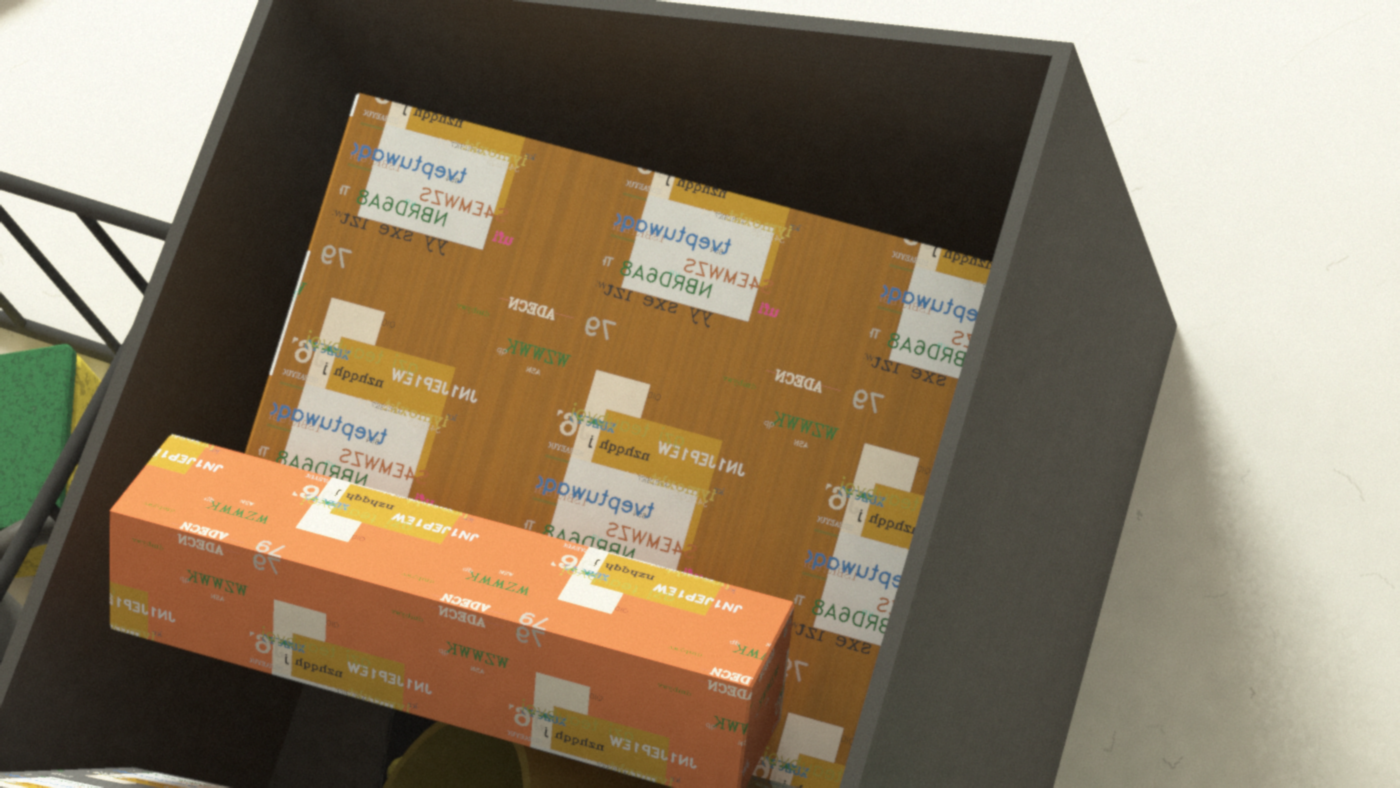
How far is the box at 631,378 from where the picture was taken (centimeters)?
111.0 cm

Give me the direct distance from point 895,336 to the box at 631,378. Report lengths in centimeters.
7.7 cm

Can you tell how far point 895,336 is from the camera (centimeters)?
110.9 cm

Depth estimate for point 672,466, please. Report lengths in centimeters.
110.5 cm

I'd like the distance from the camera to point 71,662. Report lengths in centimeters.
113.5 cm

